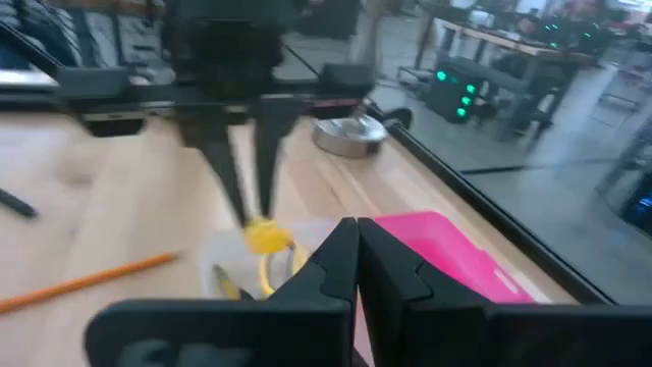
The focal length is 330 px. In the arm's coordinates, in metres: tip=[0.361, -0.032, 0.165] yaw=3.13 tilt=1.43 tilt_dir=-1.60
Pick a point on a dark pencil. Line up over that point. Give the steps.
Dark pencil: pixel (23, 205)
Spot straight below the gripper: below the picture
Gap right in the picture ≈ -0.297 m
Gap up in the picture ≈ 0.189 m
Picture right, in the arm's axes = (cos(yaw), sin(yaw)) = (cos(3.13), sin(3.13)) = (-1.000, 0.012)
Picture up, in the arm's axes = (-sin(yaw), cos(yaw)) = (-0.012, -1.000)
Move = gap right × picture right + gap up × picture up = -0.297 × (-1.000, 0.012) + 0.189 × (-0.012, -1.000) = (0.295, -0.193) m
Target = tip + move = (0.361, -0.032) + (0.295, -0.193) = (0.656, -0.225) m
Length of the move = √(0.295² + (-0.193)²) = 0.353 m
Lined up already (within 0.02 m)? 0.353 ≥ 0.02, so no
